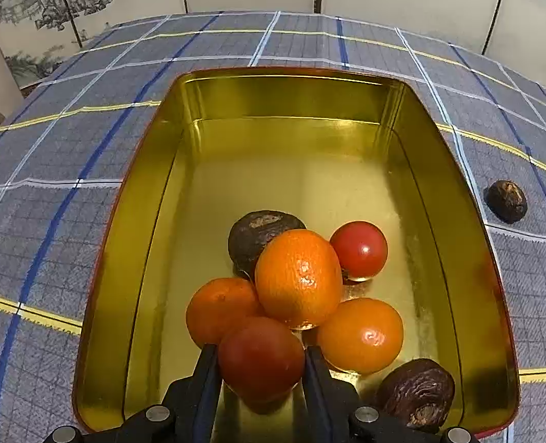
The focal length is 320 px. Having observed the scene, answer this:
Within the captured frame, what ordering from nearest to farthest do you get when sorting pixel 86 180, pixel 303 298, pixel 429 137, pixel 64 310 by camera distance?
pixel 303 298
pixel 64 310
pixel 429 137
pixel 86 180

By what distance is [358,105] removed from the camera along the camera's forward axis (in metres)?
0.24

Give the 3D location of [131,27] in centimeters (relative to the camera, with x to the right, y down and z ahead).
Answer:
(-26.0, -38.7, 48.1)

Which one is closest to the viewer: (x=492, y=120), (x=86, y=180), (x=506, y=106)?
(x=86, y=180)

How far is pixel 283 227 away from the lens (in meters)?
0.16

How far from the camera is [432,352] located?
14.2 cm

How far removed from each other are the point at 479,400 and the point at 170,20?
65.5 cm

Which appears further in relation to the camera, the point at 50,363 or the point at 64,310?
the point at 64,310

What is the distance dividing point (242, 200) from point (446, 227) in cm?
12.8

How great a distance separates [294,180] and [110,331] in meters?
0.15

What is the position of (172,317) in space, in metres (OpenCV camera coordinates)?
(-0.053, 0.050, 0.154)

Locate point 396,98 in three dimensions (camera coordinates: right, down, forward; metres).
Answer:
(0.097, -0.101, 0.225)

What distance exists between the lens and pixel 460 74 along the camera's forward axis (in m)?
0.36

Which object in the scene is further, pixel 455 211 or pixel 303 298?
pixel 455 211

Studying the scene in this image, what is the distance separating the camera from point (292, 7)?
0.76m

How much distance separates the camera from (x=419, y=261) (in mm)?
176

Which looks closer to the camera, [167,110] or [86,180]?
[167,110]

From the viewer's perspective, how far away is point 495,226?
196 mm

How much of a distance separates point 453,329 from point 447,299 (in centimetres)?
1.9

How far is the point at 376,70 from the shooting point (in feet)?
1.08

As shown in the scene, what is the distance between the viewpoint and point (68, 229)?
19.1 cm

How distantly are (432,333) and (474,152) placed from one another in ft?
0.62

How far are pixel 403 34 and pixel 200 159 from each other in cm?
45.8
